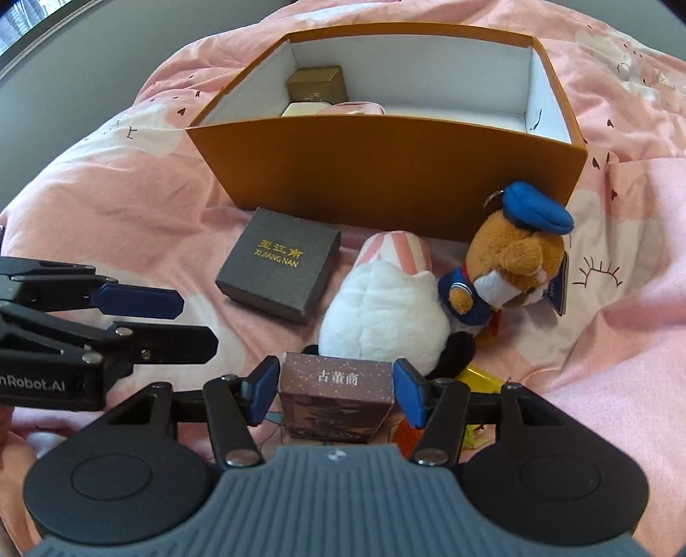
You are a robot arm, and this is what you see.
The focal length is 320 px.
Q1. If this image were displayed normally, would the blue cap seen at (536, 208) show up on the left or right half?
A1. Right

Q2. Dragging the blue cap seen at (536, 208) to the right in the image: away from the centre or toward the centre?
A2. Away from the centre

